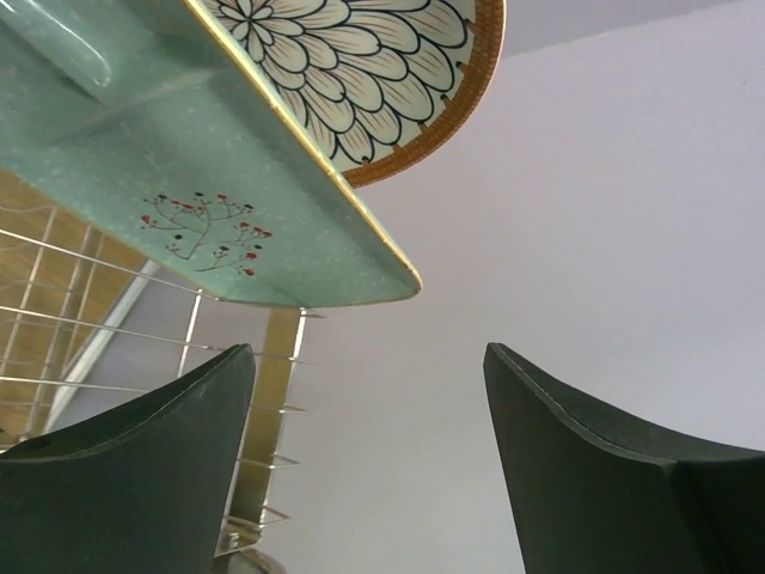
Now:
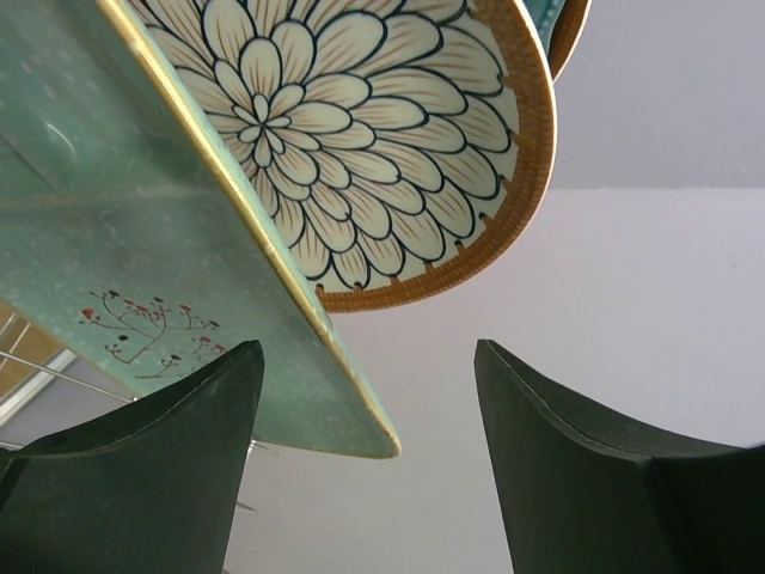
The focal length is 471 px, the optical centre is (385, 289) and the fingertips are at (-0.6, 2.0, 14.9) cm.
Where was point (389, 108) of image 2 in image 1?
out of view
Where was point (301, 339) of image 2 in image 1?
[321, 201]
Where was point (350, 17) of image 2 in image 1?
out of view
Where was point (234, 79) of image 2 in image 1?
out of view
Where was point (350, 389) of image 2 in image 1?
[373, 240]
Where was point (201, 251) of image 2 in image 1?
[224, 135]
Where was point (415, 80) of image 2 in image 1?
out of view
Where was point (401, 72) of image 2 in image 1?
out of view
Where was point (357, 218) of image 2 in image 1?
[352, 95]
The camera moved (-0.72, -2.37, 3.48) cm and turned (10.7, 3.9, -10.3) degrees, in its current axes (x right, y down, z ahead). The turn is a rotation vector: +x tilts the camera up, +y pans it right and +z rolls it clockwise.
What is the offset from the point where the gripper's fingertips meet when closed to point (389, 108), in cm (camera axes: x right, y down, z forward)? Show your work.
Same point in image 1: out of view, so can't triangulate
Depth by eye ≈ 16.7 cm
Right of the camera = (x − centre x) × depth / focal length = (389 − 385) × 16.7 / 471 = 0.1 cm
Down from the camera = (y − centre y) × depth / focal length = (108 − 289) × 16.7 / 471 = -6.4 cm
Offset = (right, down, depth) − fingertips = (0.1, -6.4, 16.7) − (-0.6, 2.0, 14.9) = (0.7, -8.4, 1.8) cm
Would closing now pinch that exact spot? no
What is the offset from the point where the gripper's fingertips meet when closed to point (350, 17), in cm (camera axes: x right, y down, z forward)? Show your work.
Same point in image 1: out of view, so can't triangulate
Depth by eye ≈ 13.9 cm
Right of the camera = (x − centre x) × depth / focal length = (350 − 385) × 13.9 / 471 = -1.0 cm
Down from the camera = (y − centre y) × depth / focal length = (17 − 289) × 13.9 / 471 = -8.0 cm
Offset = (right, down, depth) − fingertips = (-1.0, -8.0, 13.9) − (-0.6, 2.0, 14.9) = (-0.4, -10.0, -1.0) cm
Would closing now pinch that exact spot? no
